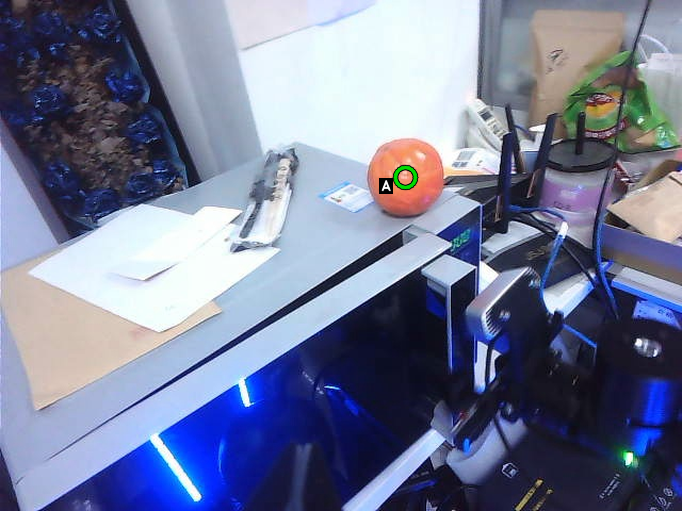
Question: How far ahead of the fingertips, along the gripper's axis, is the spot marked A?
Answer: 36.5 cm

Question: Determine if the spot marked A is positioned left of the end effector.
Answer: no

